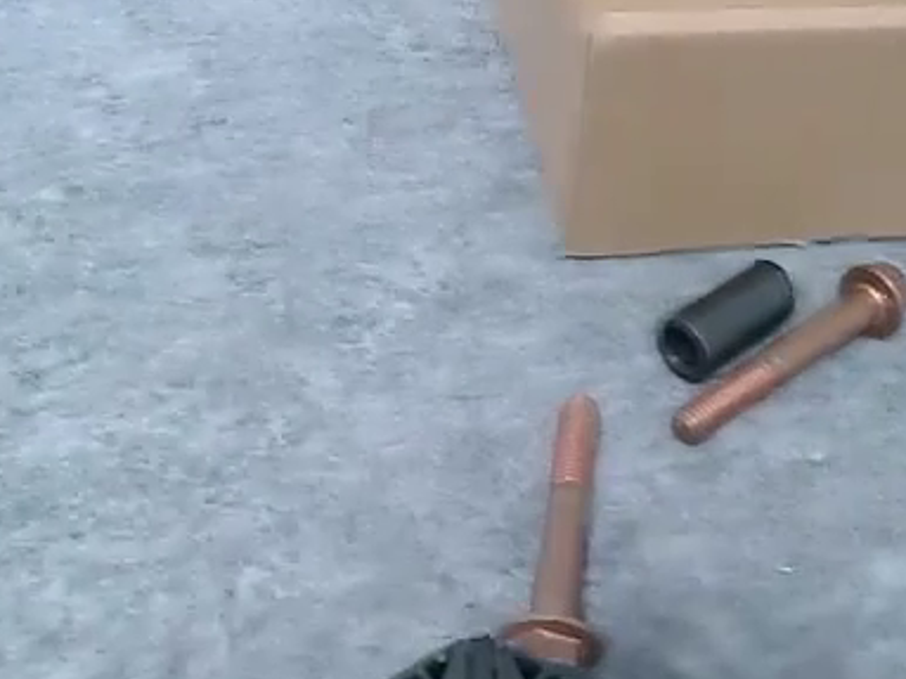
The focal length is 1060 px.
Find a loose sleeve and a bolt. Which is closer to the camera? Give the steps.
Loose sleeve: at (725, 318), depth: about 25.8 cm
Bolt: at (566, 524), depth: about 22.6 cm
Compare the depths: 22.6 < 25.8
Closer to the camera: bolt
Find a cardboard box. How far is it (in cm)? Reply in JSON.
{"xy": [874, 119], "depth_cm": 26.5}
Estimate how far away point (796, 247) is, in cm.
30.0
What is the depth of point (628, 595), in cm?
22.9
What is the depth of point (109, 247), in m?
0.274
